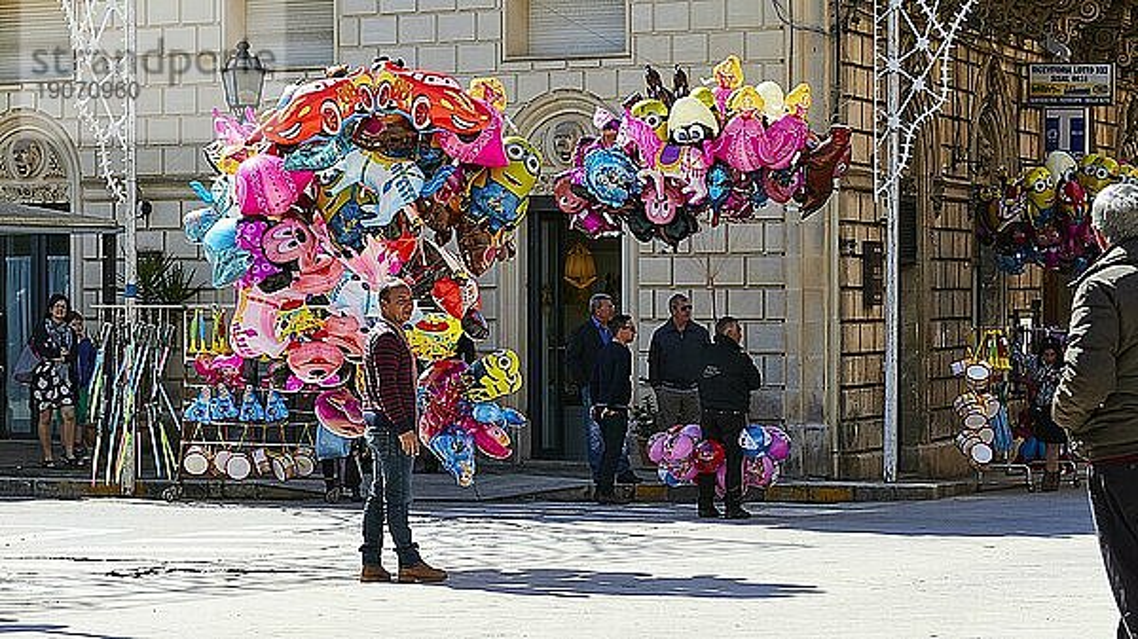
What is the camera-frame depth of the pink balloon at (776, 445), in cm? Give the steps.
Edges: (777, 427), (777, 460)
Actual size across the view ~ 30.2 cm
Size in pixels = 460 - 427 = 33 px
Focal length ~ 2520 px
Depth = focal length * actual size / size in pixels = 2520 * 30.2 / 33 = 2306.2 cm
